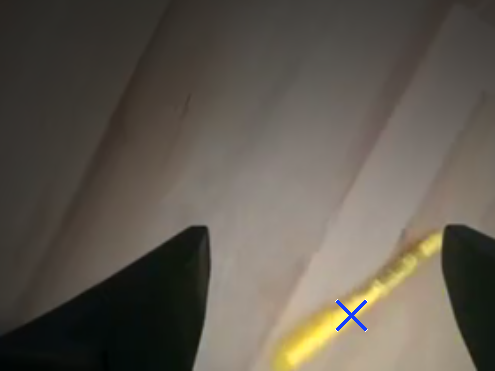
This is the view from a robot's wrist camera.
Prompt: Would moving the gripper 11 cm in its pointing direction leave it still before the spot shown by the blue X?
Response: Yes.

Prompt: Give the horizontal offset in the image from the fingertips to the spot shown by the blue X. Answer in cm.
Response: Right by 3.0 cm.

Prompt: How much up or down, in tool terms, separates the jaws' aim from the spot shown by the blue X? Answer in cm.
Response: Down by 13.8 cm.

